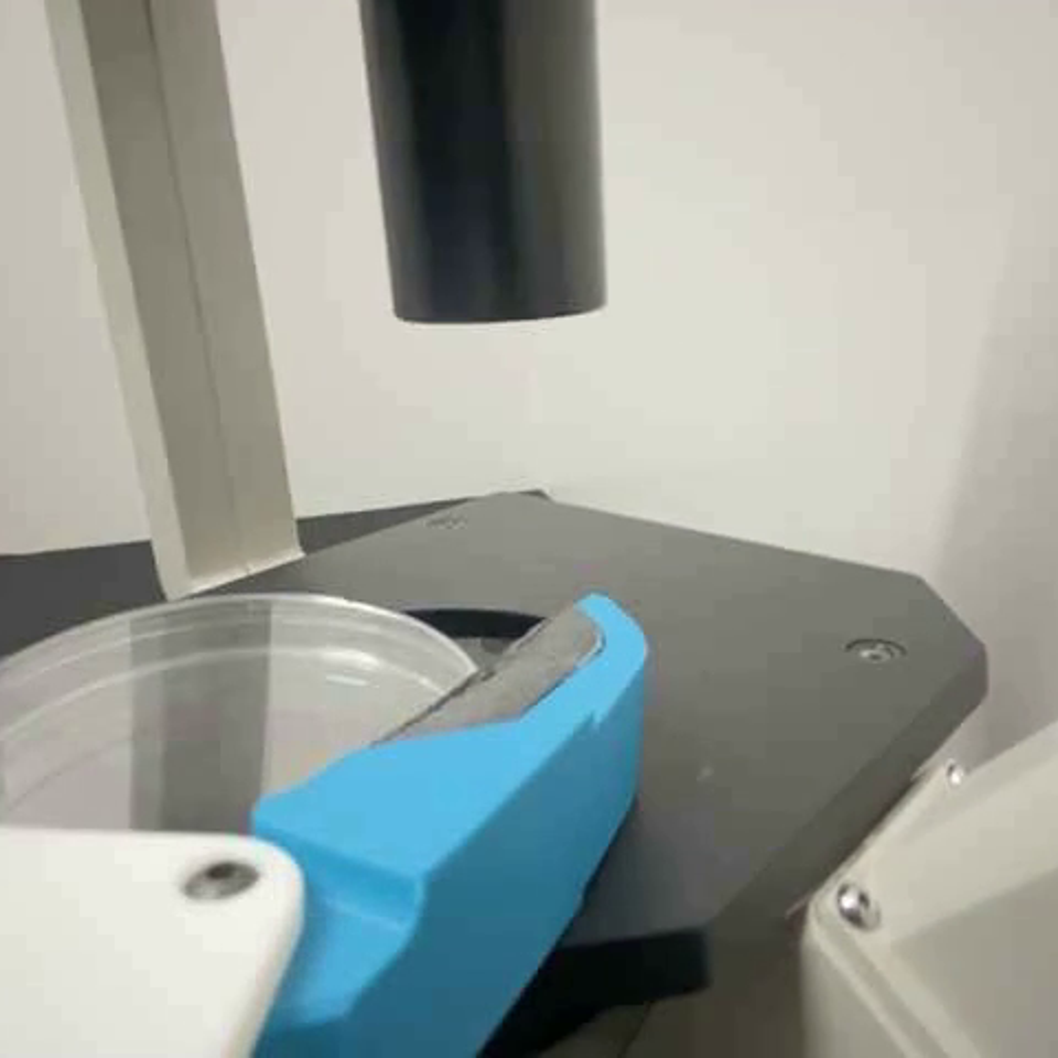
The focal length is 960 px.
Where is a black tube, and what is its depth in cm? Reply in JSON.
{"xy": [481, 87], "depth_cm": 19.1}
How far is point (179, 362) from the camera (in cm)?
31.2
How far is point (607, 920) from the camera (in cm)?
14.5
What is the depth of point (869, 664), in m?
0.215
